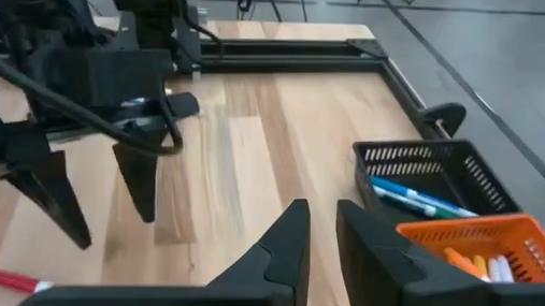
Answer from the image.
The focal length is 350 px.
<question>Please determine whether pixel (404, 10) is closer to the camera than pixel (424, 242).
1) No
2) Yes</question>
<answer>1) No</answer>
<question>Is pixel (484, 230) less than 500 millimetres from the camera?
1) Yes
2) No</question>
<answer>1) Yes</answer>
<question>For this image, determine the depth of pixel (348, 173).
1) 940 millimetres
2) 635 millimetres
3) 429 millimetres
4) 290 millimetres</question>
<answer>3) 429 millimetres</answer>
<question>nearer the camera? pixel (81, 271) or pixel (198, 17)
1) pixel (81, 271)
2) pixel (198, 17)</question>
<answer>1) pixel (81, 271)</answer>
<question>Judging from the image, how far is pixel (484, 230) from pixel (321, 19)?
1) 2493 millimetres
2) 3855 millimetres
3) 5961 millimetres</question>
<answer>1) 2493 millimetres</answer>
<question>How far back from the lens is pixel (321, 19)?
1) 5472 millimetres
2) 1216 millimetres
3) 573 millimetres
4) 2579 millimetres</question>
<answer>4) 2579 millimetres</answer>
